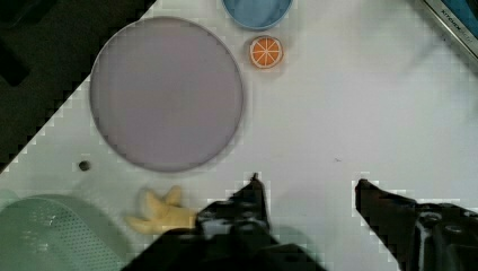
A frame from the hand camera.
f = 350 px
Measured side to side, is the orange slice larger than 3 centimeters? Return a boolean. true
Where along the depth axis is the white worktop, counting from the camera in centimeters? 50.4 centimeters
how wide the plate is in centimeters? 21.0 centimeters
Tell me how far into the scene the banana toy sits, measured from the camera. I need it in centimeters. 47.6 centimeters
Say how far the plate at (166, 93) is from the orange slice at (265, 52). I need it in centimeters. 14.9 centimeters
